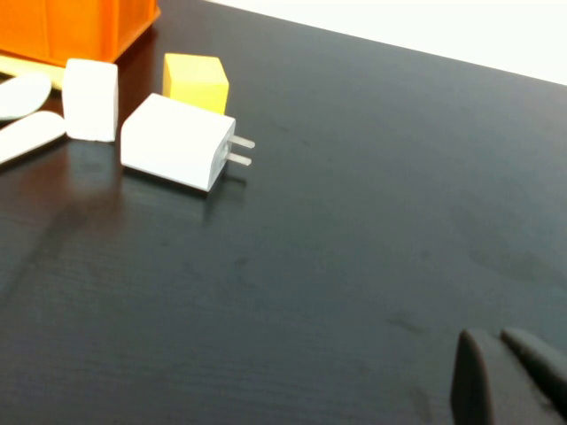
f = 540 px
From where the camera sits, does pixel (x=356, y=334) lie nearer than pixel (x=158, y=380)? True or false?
false
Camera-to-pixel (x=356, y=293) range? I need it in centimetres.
30.9 centimetres from the camera.
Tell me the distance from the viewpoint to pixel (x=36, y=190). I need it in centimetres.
31.1 centimetres from the camera.
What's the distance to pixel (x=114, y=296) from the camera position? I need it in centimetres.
Maybe 26.9 centimetres.
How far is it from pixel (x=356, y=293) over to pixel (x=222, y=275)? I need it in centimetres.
7.8 centimetres or so.
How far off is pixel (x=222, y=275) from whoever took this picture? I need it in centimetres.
Roughly 29.5 centimetres.
